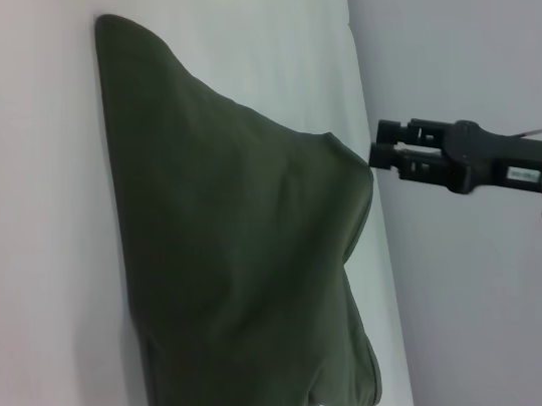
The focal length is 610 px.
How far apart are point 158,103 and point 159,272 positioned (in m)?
0.09

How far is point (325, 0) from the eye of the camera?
2.442ft

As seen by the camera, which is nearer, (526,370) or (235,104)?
(235,104)

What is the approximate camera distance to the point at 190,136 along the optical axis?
0.34 m

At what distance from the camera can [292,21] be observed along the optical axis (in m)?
0.60

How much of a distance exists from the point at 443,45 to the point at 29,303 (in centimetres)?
74.8

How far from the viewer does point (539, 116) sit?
80.3cm

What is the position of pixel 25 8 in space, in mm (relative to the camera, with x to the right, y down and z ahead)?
(-99, -79, 250)

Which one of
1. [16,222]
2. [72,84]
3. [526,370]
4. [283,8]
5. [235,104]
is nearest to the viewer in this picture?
[16,222]

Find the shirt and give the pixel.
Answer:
(229,257)

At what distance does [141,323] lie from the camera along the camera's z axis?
282mm

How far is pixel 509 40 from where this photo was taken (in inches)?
32.17

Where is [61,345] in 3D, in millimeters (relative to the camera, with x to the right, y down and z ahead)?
(-79, 54, 233)

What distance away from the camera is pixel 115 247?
275mm

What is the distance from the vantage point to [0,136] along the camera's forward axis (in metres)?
0.22

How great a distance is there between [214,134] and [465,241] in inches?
22.00

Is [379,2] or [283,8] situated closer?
[283,8]

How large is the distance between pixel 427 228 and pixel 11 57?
697 mm
